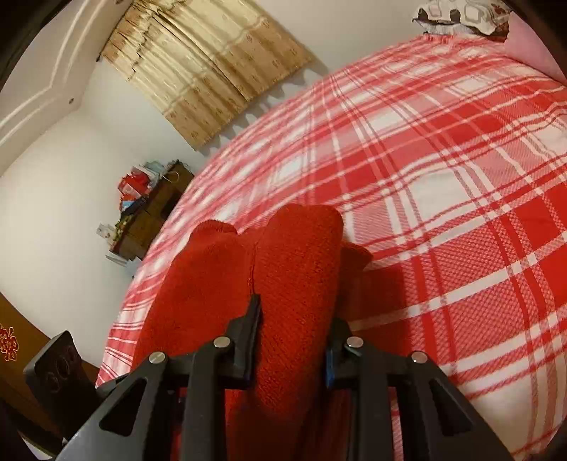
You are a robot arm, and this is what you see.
real distance the spot at pixel <425, 322> to the blanket near <461, 177>: 11.1 centimeters
the spot at pixel <273, 379> observed depth: 7.2 centimeters
greater camera distance (the cluttered wooden dresser near <149, 216>, the blanket near <461, 177>): The cluttered wooden dresser
the spot at pixel <340, 397> → the spot at pixel <243, 76> length: 199.7 centimeters
